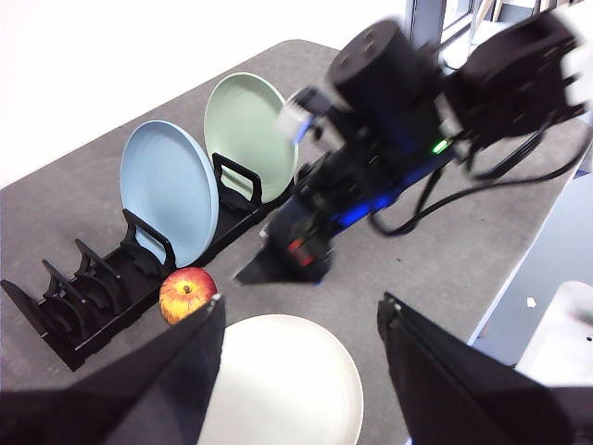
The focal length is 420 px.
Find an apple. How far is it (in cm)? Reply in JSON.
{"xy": [188, 287], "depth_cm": 51.0}
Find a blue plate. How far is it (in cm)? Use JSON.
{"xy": [168, 183], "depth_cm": 59.8}
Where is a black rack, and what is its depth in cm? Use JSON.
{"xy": [81, 311], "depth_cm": 54.4}
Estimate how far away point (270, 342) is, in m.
0.498
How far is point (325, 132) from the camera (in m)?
0.328
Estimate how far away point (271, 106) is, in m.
0.624
